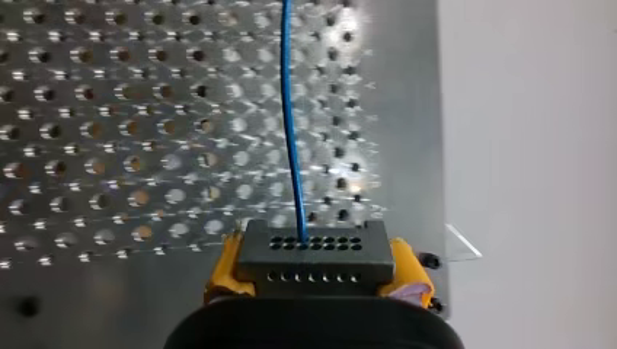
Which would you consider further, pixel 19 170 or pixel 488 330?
pixel 488 330

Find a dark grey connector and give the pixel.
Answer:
(313, 252)

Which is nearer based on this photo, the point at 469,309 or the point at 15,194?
the point at 15,194

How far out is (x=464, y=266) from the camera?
1.057ft

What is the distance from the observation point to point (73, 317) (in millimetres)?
247

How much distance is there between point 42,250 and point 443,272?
0.794 feet

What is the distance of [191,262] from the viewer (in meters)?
0.26

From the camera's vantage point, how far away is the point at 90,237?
24.6 centimetres

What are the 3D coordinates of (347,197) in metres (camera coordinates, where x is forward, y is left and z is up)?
(0.276, -0.023, -0.006)

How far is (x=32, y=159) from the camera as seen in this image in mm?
236

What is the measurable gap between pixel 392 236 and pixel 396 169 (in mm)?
44

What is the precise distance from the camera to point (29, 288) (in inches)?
9.48

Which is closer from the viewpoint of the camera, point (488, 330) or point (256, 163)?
point (256, 163)

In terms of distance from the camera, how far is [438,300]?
0.29 metres

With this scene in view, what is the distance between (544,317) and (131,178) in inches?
12.77

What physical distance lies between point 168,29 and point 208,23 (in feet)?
0.07

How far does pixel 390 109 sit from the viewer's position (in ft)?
0.91

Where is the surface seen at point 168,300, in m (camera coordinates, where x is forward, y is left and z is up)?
(0.257, 0.083, -0.066)

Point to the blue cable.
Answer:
(291,131)
